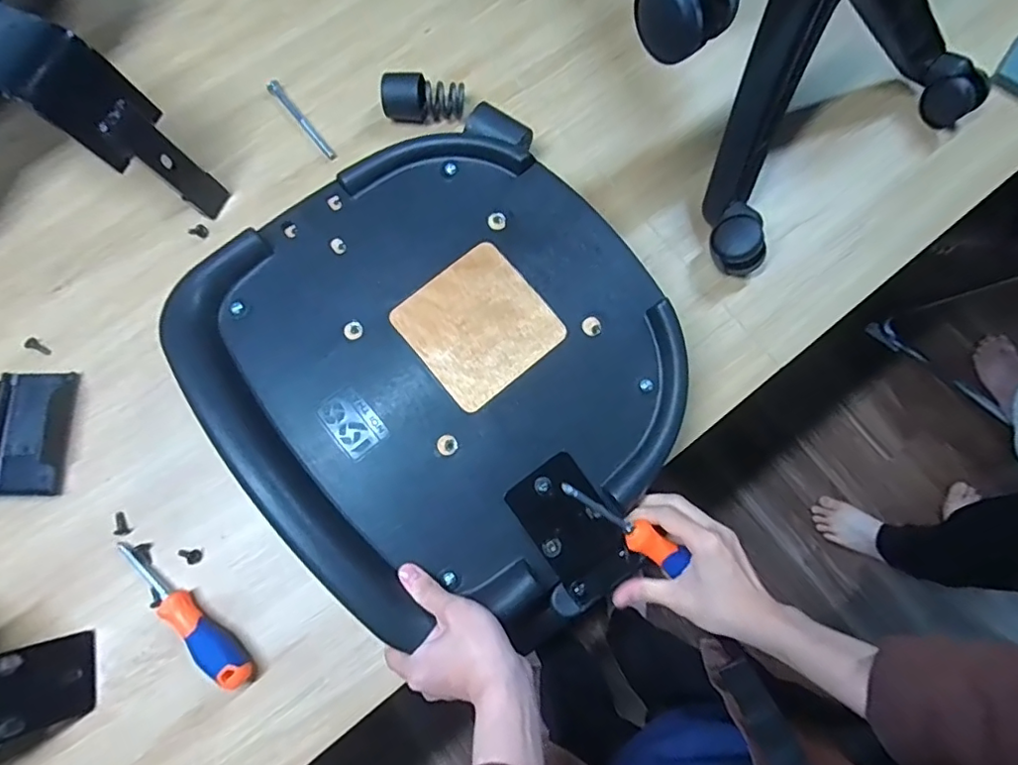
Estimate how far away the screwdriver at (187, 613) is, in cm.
52.7
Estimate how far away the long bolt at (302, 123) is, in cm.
65.2
